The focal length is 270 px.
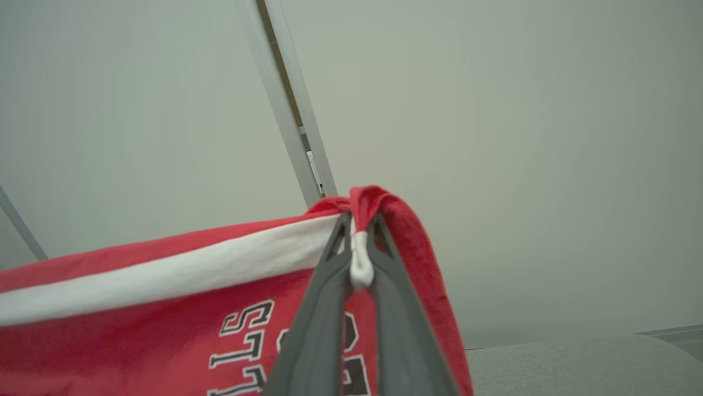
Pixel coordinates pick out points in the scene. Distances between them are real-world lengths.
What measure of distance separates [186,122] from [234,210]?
23.5 cm

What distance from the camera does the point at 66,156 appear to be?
0.720 m

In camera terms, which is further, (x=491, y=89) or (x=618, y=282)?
(x=618, y=282)

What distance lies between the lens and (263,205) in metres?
0.674

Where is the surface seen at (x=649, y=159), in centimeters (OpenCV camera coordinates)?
(58.8, -7.6, 50.8)

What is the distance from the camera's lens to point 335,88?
554 mm

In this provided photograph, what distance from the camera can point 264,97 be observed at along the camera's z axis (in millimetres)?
586

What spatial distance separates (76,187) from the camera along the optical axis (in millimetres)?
751

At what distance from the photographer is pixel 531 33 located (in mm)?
469

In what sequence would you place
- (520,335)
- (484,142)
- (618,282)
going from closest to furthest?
(484,142)
(618,282)
(520,335)

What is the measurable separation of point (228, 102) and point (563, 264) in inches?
33.16

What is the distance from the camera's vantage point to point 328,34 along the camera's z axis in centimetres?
52.1

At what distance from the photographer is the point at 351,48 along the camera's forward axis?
524 mm

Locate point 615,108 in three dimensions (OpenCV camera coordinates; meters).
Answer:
(0.495, -0.168, 0.487)

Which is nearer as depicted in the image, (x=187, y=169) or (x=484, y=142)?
(x=484, y=142)

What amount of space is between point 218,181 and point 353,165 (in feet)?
1.122

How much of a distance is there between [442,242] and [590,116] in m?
0.378
